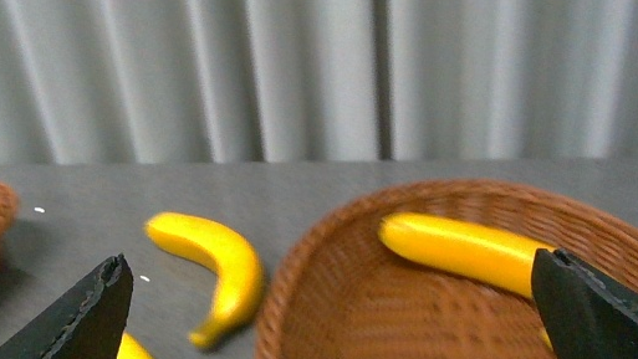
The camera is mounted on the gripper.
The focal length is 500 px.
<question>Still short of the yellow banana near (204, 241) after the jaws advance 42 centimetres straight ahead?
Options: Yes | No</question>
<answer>No</answer>
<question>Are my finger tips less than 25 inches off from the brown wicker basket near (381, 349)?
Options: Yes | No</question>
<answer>Yes</answer>
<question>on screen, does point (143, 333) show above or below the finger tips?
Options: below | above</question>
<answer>below</answer>
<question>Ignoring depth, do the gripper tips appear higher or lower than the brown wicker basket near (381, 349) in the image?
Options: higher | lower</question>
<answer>higher</answer>
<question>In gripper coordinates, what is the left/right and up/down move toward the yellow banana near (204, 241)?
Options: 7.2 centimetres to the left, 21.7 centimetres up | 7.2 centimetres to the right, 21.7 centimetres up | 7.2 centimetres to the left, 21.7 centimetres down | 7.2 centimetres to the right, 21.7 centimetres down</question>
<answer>7.2 centimetres to the left, 21.7 centimetres down</answer>
